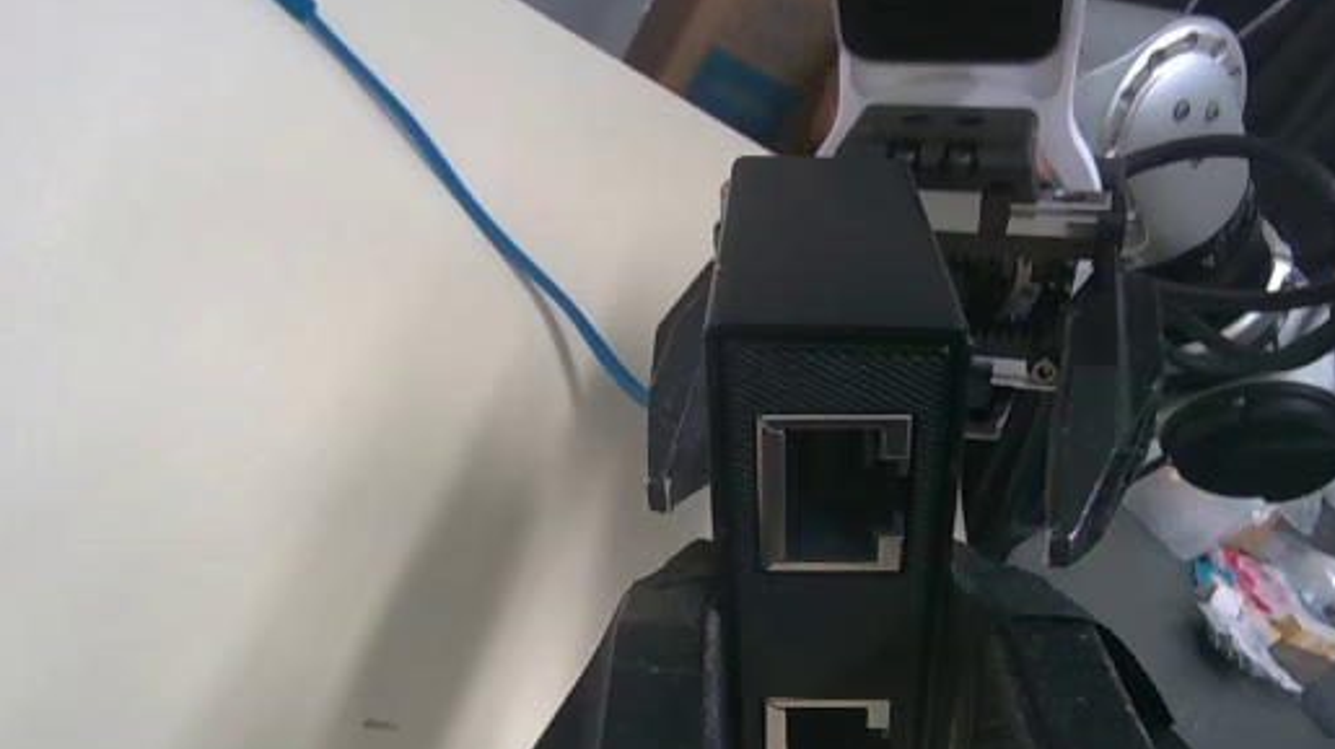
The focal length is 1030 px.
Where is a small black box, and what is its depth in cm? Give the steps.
Position in the image: (835, 327)
Edges: (714, 505), (952, 501)
Size in the image = √((952 − 714)² + (505 − 501)²) = 238 px
Actual size ≈ 1.9 cm
Depth = focal length × actual size ÷ size in the image = 1030 × 1.9 ÷ 238 = 8.2 cm
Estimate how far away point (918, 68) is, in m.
0.186
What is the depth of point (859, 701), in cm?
8.9
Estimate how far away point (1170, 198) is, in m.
0.303
